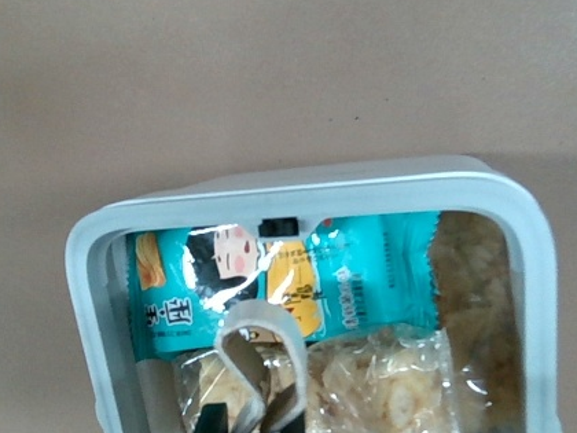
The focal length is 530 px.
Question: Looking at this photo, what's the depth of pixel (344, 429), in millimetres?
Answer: 166 millimetres

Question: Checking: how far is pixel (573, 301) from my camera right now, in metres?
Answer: 0.253 metres

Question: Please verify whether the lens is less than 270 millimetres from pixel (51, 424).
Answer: No

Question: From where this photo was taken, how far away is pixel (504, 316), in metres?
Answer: 0.183 metres

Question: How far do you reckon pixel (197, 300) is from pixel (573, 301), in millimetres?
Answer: 182 millimetres

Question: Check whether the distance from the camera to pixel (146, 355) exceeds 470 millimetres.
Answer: No

